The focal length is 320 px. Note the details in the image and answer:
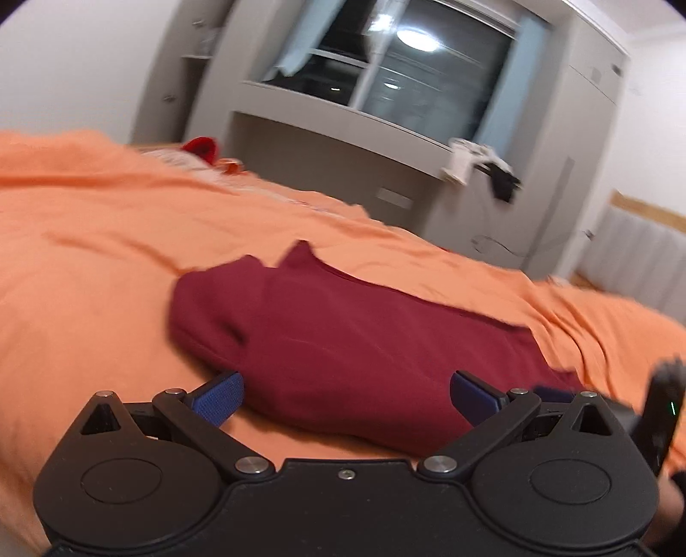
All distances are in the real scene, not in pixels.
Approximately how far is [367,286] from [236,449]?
1.147 ft

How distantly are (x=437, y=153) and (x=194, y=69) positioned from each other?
1.810 metres

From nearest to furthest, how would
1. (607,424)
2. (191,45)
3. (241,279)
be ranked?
(607,424) < (241,279) < (191,45)

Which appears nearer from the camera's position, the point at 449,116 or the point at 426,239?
the point at 426,239

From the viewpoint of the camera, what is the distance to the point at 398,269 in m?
0.557

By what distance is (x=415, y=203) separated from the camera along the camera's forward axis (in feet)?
7.793

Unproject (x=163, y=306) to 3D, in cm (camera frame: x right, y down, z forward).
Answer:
(-14.0, 0.8, 21.5)

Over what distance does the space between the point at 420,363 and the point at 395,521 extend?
25.3 centimetres

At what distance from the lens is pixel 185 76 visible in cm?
163.3

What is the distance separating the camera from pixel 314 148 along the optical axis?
221.2cm

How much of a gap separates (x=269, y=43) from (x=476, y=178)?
5.308ft

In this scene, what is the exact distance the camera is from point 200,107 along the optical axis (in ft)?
5.306

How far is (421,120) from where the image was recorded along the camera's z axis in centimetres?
239.7

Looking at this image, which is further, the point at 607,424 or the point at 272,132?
the point at 272,132

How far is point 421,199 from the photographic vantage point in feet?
7.510

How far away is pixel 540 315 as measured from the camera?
571 millimetres

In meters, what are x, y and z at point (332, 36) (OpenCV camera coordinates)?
(-0.122, -2.085, 1.948)

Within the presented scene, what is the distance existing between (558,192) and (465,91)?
1281 millimetres

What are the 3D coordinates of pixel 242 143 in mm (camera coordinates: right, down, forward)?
(-758, -1081, 2016)

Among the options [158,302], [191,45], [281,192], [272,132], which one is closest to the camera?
[158,302]

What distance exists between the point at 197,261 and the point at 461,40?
3.027m

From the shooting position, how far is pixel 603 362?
0.483 m

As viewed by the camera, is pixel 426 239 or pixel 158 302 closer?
pixel 158 302
